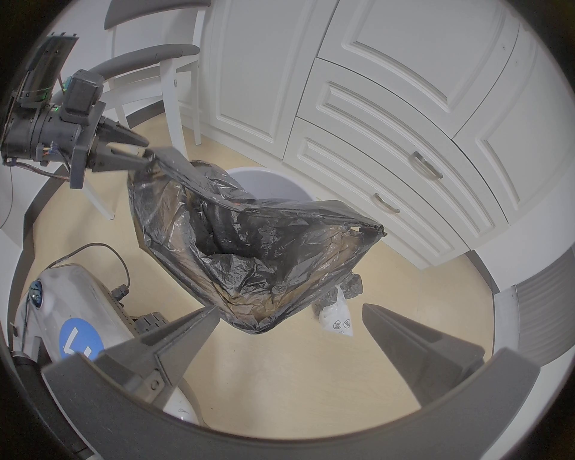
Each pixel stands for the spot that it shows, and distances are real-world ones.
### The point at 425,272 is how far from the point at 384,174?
Approx. 57.5 cm

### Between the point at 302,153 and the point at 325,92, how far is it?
Approx. 21.3 cm

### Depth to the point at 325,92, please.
Approx. 32.1 cm

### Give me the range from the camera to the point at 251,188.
Approx. 30.2 cm

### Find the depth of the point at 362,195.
Approx. 50.3 cm

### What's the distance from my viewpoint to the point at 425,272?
Approx. 59.9 cm

